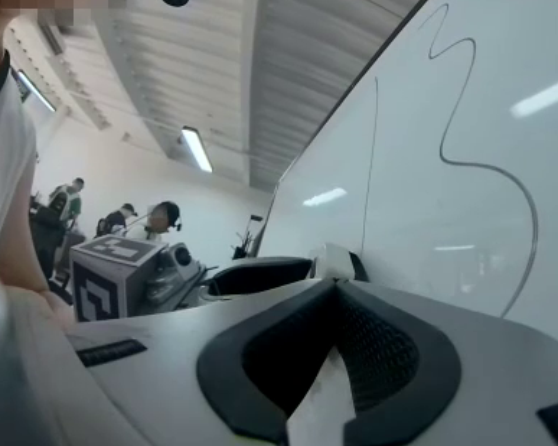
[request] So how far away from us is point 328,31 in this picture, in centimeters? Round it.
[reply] roughly 131 centimeters
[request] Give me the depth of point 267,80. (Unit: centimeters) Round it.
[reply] roughly 208 centimeters
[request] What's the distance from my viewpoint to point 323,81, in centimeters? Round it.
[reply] roughly 186 centimeters
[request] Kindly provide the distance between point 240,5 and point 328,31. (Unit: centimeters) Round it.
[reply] roughly 82 centimeters
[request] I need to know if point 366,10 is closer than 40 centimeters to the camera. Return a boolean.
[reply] false
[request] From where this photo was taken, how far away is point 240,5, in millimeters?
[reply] roughly 1318 millimeters
